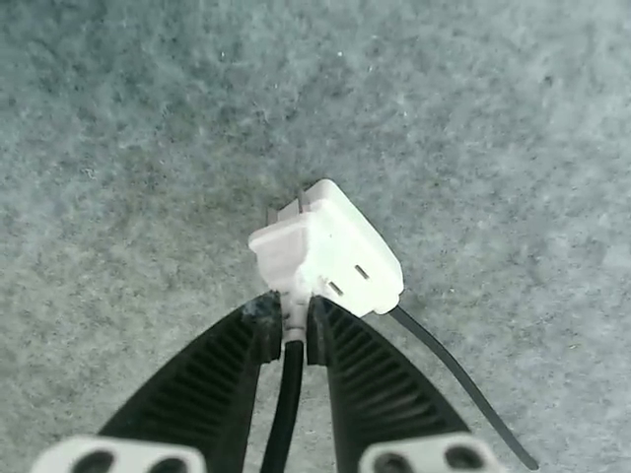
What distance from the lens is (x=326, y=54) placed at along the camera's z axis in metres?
0.144

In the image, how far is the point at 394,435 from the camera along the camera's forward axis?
8.2cm

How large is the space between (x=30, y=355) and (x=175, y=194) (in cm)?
12.0

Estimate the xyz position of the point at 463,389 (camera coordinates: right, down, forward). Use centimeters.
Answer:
(6.4, 7.0, 20.5)

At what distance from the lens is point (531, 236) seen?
0.551 ft

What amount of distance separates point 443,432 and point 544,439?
17.2 cm

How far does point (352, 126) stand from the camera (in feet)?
0.507

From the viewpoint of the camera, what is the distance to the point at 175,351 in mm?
207

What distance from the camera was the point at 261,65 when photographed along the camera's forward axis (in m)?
0.147

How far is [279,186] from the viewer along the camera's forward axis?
166mm

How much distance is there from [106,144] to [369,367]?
126 millimetres

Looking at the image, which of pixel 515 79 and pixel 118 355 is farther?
pixel 118 355

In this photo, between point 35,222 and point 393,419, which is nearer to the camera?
point 393,419

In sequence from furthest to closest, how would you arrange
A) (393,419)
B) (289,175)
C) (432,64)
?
1. (289,175)
2. (432,64)
3. (393,419)

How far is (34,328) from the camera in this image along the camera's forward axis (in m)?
0.206

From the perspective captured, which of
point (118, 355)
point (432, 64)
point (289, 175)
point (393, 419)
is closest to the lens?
point (393, 419)

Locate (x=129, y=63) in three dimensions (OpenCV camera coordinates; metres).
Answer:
(-0.065, -0.058, 0.149)

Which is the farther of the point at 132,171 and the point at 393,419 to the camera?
the point at 132,171

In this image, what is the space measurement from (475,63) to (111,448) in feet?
0.461

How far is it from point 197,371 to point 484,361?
0.143 m

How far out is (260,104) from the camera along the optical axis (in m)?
0.153

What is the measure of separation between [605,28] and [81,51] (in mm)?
167

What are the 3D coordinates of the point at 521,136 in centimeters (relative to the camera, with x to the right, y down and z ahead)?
(6.7, -3.4, 15.2)
